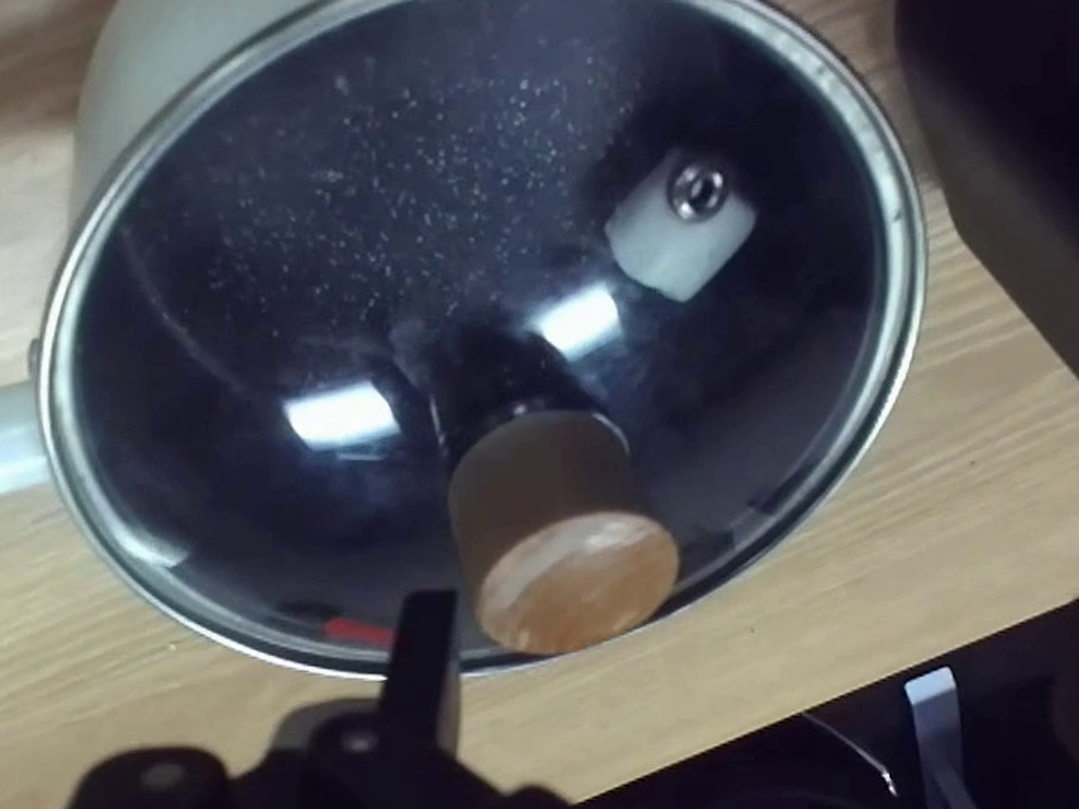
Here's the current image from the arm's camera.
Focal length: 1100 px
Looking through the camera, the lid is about 18.1 cm away.
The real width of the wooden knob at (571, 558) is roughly 3.1 cm.
